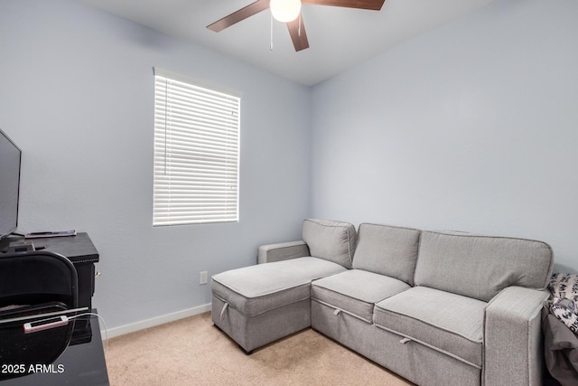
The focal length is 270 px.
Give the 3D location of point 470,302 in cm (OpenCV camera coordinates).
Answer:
(121, 73, 182)

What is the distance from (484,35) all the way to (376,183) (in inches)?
59.0

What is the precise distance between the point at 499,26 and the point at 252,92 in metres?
2.25

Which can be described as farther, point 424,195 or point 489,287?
point 424,195

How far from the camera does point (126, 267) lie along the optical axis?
228 cm

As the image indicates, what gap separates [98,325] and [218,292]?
4.92 ft

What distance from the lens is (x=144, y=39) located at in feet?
7.78

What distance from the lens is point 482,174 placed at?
217 cm

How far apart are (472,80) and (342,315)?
2.16 metres

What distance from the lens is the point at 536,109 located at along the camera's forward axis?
192 centimetres

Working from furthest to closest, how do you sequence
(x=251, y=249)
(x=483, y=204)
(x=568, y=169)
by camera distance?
(x=251, y=249), (x=483, y=204), (x=568, y=169)

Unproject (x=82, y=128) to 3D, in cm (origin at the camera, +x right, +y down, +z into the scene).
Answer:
(-158, -49, 210)

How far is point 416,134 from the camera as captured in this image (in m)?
2.58

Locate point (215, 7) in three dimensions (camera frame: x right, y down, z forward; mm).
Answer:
(-569, -1432, 2119)

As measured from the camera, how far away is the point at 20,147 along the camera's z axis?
1875 mm

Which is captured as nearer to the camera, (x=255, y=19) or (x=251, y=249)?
(x=255, y=19)

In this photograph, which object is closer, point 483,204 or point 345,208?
point 483,204

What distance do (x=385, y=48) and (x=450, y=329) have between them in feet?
8.32

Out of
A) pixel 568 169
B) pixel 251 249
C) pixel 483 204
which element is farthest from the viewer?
pixel 251 249

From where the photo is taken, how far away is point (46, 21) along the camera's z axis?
77.1 inches

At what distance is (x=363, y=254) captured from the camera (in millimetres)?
2629

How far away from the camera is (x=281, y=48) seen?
8.93 ft

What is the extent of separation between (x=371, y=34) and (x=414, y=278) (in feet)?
7.16
